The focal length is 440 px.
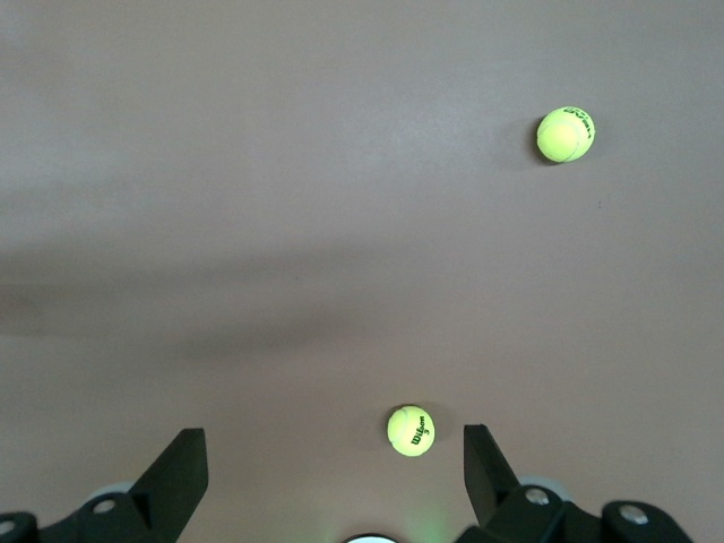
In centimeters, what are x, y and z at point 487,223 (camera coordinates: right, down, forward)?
(17.0, -6.9, 60.9)

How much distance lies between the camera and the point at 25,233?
0.615 meters

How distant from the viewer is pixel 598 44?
22.07 inches

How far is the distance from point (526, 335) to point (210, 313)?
46.4cm

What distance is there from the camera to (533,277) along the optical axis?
0.625 meters

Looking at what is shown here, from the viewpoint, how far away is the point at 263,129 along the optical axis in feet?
1.920

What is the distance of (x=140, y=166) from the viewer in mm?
596

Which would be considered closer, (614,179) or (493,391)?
(614,179)

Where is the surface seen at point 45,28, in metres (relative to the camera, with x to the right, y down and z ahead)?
(-0.411, -0.315, 0.560)

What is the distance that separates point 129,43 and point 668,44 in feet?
2.287

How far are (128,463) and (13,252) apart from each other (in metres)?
0.362

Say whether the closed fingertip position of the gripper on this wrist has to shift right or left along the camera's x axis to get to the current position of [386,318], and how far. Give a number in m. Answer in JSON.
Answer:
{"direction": "right", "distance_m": 0.042}

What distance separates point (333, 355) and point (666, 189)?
0.523 metres

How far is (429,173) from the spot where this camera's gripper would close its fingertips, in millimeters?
484

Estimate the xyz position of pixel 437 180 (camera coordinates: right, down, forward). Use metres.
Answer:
(0.099, -0.127, 0.598)

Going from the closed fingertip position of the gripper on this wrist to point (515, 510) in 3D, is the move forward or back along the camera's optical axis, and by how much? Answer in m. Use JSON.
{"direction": "back", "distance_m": 0.064}

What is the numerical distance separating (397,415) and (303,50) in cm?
51.7

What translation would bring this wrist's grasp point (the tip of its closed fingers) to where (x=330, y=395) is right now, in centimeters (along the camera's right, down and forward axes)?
(-4.0, 12.5, 49.9)

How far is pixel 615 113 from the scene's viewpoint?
0.578 meters

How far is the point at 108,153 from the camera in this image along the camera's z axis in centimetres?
59.2

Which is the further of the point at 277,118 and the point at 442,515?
the point at 442,515

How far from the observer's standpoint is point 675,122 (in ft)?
1.901

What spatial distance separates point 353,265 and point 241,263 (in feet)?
0.523

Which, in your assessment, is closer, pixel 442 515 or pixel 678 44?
pixel 678 44

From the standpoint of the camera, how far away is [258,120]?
22.94 inches
